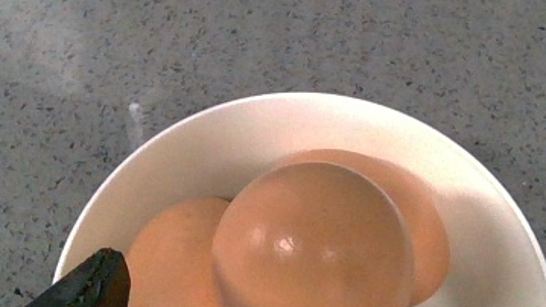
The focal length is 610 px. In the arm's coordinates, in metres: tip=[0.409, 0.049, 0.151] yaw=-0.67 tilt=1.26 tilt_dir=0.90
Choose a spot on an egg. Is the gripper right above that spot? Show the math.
Egg: at (312, 265)
Spot straight below the gripper: (352, 303)
Error right in the picture: about -0.007 m
Error up in the picture: about 0.004 m
Picture right, in the arm's axes = (cos(yaw), sin(yaw)) = (cos(-0.67), sin(-0.67)) = (0.784, -0.621)
Picture up, in the arm's axes = (-sin(yaw), cos(yaw)) = (0.621, 0.784)
Move = error right * picture right + error up * picture up = -0.007 * (0.784, -0.621) + 0.004 * (0.621, 0.784) = (-0.003, 0.007) m
Target = tip + move = (0.409, 0.049) + (-0.003, 0.007) = (0.406, 0.056) m
Length of the move = sqrt((-0.003)^2 + 0.007^2) = 0.008 m
Lined up (within 0.02 m)? 0.008 < 0.02, so yes
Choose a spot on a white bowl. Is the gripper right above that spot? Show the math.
White bowl: at (507, 259)
Spot straight below the gripper: (352, 303)
Error right in the picture: about 0.044 m
Error up in the picture: about 0.030 m
Picture right, in the arm's axes = (cos(yaw), sin(yaw)) = (cos(-0.67), sin(-0.67)) = (0.784, -0.621)
Picture up, in the arm's axes = (-sin(yaw), cos(yaw)) = (0.621, 0.784)
Move = error right * picture right + error up * picture up = 0.044 * (0.784, -0.621) + 0.030 * (0.621, 0.784) = (0.053, -0.004) m
Target = tip + move = (0.409, 0.049) + (0.053, -0.004) = (0.462, 0.045) m
Length of the move = sqrt(0.053^2 + (-0.004)^2) = 0.053 m
Lined up (within 0.02 m)? 0.053 >= 0.02, so no
